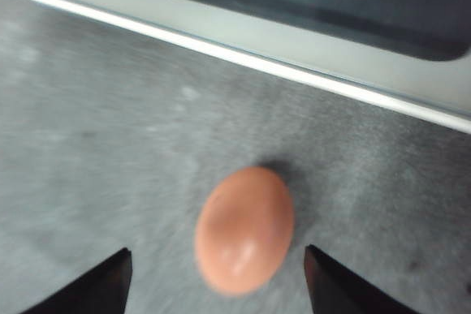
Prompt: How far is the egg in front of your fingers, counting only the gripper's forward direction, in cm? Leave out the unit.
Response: 3.4

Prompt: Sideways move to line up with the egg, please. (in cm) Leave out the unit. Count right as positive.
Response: 1.1

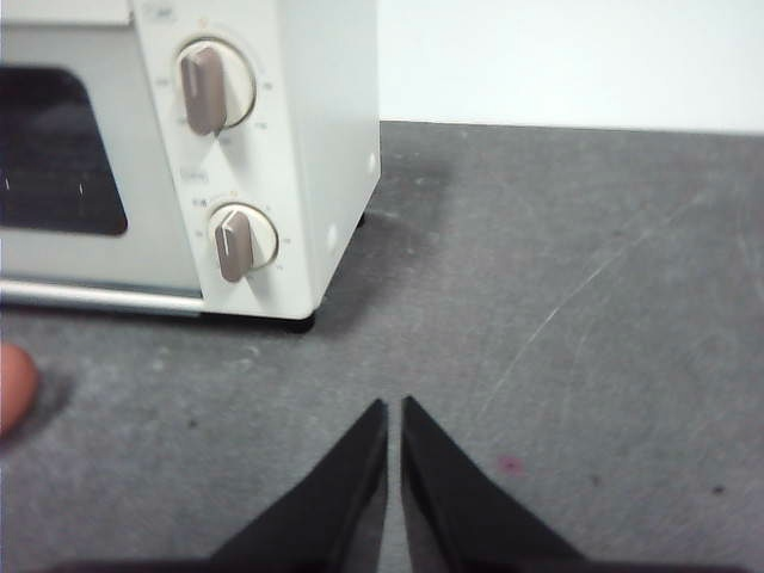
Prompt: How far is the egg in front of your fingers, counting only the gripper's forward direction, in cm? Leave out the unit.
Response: 12.8

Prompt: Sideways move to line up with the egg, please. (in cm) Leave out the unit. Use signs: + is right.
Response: -18.4

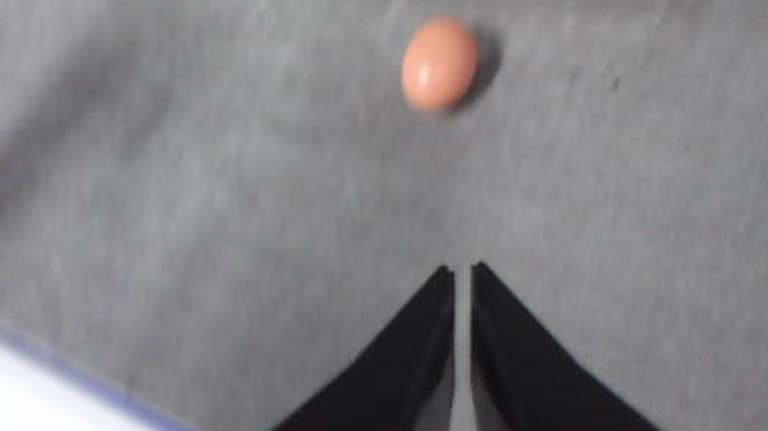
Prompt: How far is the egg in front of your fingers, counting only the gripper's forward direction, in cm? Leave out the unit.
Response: 26.3

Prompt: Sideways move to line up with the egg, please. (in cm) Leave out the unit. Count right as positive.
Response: -1.2

